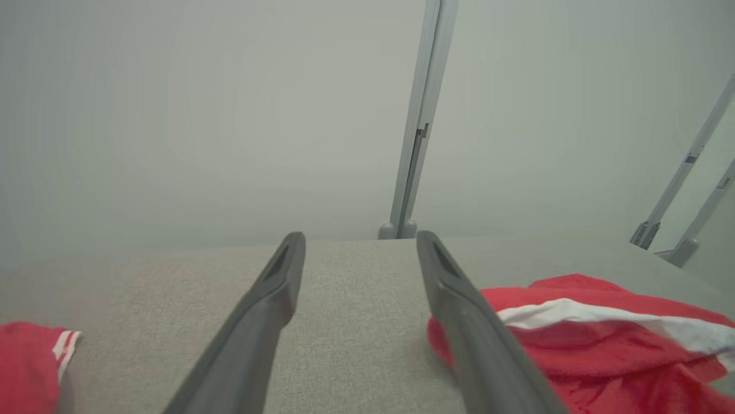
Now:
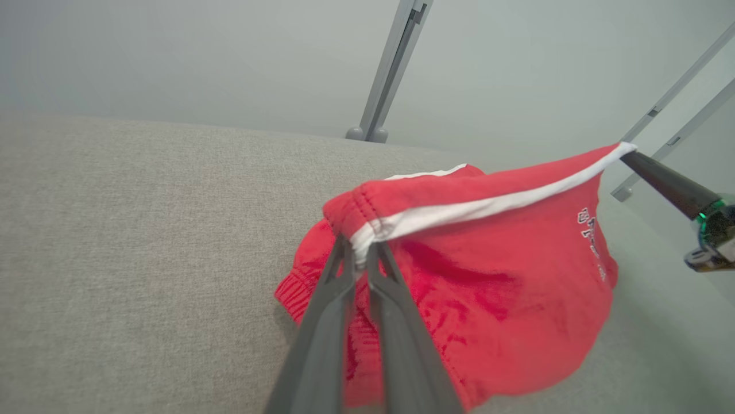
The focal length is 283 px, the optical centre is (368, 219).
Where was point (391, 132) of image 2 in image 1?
[419, 222]
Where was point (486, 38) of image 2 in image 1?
[487, 135]
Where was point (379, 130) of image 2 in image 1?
[408, 222]
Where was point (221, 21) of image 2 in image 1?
[275, 166]
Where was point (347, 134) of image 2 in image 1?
[379, 231]
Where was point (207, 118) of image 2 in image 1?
[266, 234]
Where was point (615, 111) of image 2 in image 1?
[646, 167]
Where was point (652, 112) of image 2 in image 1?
[690, 159]
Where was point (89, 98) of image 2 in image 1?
[183, 231]
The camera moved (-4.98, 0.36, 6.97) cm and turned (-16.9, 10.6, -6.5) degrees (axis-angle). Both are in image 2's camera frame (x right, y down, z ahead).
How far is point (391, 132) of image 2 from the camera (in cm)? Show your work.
Same point in image 1: (419, 222)
Lens distortion: small
Without the rotation = (419, 222) rotated by (16.9, -10.6, 6.5) degrees = (371, 140)
Shift in x = 371 - 391 = -20 px
Pixels from centre = 371 - 368 = 3 px
Depth = (focal length * move right - pixels from centre * move ahead) / shift = (283 * (-4.98) - 3 * 6.97) / (-20) = (-1409.34 - 20.91) / (-20) = -1430.25 / (-20) = 71.5 cm
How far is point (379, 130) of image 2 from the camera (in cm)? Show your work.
Same point in image 1: (408, 222)
Lens distortion: small
Without the rotation = (408, 222) rotated by (16.9, -10.6, 6.5) degrees = (360, 138)
Shift in x = 360 - 379 = -19 px
Pixels from centre = 360 - 368 = -8 px
Depth = (focal length * move right - pixels from centre * move ahead) / shift = (283 * (-4.98) - (-8) * 6.97) / (-19) = (-1409.34 - (-55.76)) / (-19) = -1353.58 / (-19) = 71.2 cm
